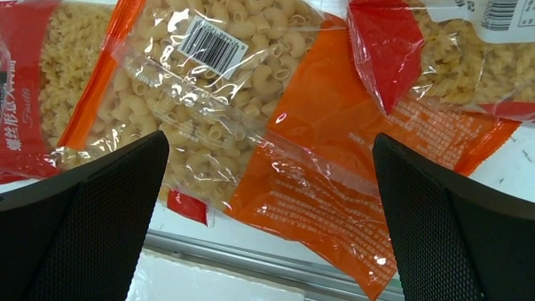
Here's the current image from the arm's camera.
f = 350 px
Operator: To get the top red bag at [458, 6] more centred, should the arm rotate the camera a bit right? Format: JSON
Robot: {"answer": "yes"}
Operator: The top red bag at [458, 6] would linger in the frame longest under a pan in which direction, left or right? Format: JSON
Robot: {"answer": "right"}
